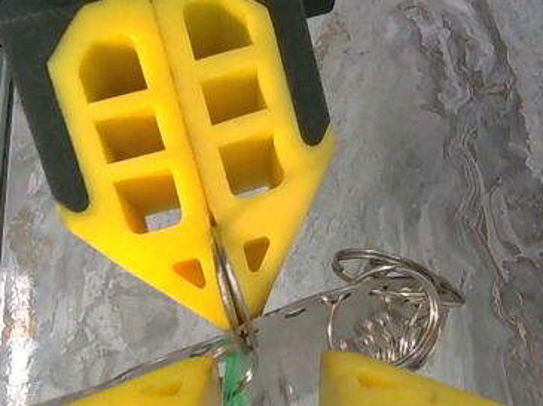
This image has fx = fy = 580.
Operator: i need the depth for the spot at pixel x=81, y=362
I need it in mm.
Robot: The depth is 279 mm.
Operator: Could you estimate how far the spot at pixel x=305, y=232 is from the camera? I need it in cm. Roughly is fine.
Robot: About 32 cm.
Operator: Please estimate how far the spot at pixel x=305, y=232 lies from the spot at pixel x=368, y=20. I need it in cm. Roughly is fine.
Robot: That's roughly 17 cm.
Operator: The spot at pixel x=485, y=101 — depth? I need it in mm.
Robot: Looks like 372 mm.
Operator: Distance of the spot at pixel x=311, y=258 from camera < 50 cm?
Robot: yep
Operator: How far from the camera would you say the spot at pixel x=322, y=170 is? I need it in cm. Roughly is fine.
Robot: Maybe 11 cm.
